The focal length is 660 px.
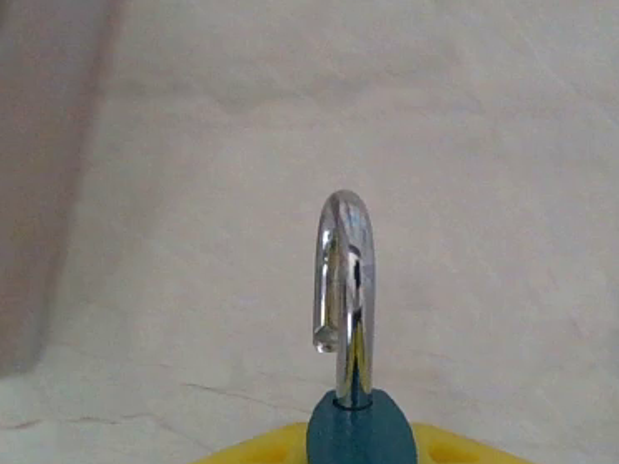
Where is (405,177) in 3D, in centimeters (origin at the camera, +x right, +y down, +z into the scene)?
(3.5, -2.0, 23.6)

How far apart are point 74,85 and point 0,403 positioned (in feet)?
0.39

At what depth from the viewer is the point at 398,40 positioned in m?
0.24

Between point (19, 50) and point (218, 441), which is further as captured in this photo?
point (218, 441)

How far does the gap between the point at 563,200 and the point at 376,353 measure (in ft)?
0.28

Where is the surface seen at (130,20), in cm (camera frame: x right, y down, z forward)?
(-6.9, -8.2, 25.5)

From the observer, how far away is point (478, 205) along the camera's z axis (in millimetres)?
231

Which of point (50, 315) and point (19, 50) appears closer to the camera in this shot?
point (19, 50)

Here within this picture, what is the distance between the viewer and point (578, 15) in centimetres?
23.4

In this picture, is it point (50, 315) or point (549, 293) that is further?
point (50, 315)

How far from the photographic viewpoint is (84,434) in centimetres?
24.0

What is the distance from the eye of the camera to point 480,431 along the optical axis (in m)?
0.22

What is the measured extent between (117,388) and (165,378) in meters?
0.02

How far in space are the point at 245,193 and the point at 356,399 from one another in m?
0.17

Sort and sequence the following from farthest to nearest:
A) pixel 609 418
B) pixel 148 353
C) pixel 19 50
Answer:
pixel 148 353, pixel 609 418, pixel 19 50

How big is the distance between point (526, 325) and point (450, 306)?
27mm

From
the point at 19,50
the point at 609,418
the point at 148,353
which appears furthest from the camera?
the point at 148,353

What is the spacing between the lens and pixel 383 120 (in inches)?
9.40

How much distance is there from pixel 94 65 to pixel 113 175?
4.1 centimetres

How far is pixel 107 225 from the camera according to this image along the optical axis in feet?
0.81

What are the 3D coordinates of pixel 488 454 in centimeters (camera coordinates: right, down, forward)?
(2.2, 2.7, 8.0)

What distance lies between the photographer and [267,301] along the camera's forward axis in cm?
23.7

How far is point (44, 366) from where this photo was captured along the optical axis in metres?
0.24
